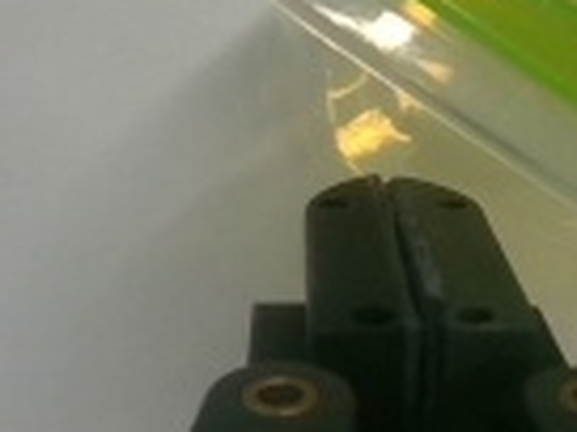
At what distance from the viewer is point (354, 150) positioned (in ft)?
0.405

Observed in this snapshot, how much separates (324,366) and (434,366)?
0.033 feet

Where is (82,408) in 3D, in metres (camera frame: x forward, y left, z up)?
(0.112, 0.025, -0.024)

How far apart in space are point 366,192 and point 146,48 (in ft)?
0.141

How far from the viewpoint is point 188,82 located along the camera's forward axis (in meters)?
0.136

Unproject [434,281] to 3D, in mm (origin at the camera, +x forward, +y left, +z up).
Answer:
(91, -15, -7)

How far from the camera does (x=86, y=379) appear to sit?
4.49 inches

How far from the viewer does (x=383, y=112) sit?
0.128 meters

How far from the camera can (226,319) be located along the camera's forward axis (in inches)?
4.72

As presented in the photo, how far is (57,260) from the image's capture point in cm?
12.1

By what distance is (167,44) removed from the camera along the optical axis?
0.138 metres

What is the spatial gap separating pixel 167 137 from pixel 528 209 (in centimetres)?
5.1

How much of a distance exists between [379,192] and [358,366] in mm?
37

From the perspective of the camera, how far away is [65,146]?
5.06 inches

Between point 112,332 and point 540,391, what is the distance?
6.0 centimetres

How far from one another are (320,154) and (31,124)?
40 millimetres

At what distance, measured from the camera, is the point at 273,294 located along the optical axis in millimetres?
120

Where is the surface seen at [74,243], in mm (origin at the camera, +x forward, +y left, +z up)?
(122, 28, -4)
